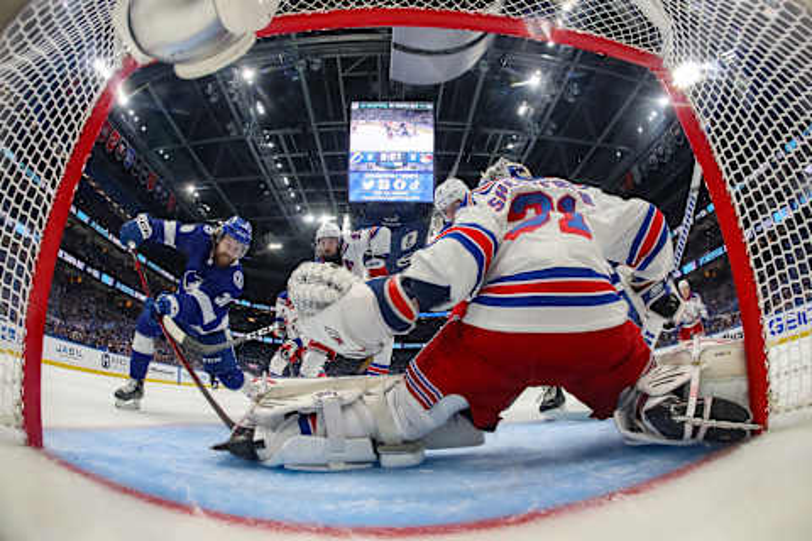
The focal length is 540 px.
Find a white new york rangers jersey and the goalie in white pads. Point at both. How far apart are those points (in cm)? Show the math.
White new york rangers jersey: at (543, 256), depth ≈ 149.9 cm
Goalie in white pads: at (496, 332), depth ≈ 149.8 cm
Gap across the image ≈ 25.1 cm
Depth gap = 149.9 - 149.8 = 0.1 cm
Total distance = sqrt(gap across the image^2 + depth gap^2) = sqrt(25.1^2 + 0.1^2) = 25.1 cm
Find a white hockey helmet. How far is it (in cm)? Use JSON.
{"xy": [504, 171], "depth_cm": 197.6}
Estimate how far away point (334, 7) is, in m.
1.84
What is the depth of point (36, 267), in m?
1.41
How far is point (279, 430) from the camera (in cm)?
163.3
